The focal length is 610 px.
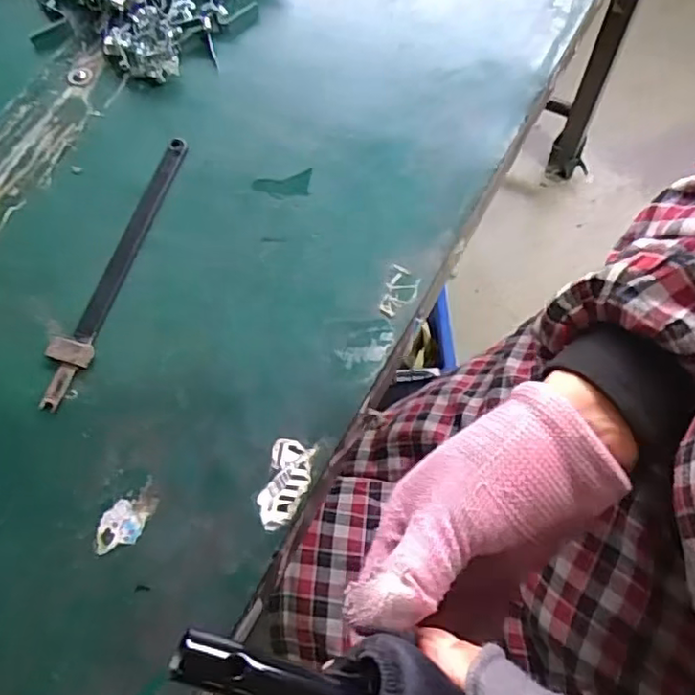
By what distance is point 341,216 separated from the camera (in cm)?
35.3

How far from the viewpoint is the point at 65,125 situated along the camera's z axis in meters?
0.389

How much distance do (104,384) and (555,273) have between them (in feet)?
3.026

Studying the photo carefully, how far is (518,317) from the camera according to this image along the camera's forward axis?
107.5 cm

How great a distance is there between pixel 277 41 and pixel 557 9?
0.603 ft

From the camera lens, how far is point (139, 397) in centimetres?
31.5

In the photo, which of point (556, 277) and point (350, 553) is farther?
point (556, 277)

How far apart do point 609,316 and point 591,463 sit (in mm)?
68

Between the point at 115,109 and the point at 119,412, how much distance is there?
0.666 feet

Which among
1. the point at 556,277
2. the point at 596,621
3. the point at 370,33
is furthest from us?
the point at 556,277

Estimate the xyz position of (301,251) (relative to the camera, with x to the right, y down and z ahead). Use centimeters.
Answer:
(-2.6, -5.4, 34.3)

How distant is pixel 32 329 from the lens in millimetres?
335

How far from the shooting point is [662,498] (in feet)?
0.984

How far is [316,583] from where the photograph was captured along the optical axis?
0.380m

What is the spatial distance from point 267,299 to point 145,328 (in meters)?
0.068

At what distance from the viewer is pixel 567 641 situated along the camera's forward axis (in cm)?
31.4

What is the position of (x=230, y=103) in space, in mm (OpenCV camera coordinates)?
(-75, -155, 389)

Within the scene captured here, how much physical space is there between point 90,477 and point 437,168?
0.253m

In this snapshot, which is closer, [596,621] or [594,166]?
[596,621]

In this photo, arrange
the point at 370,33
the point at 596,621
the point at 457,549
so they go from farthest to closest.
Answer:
the point at 370,33 > the point at 596,621 > the point at 457,549

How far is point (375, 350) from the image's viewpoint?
1.029 feet

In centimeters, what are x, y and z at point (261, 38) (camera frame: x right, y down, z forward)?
(-5.6, -20.3, 40.2)

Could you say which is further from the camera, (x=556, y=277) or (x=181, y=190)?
(x=556, y=277)
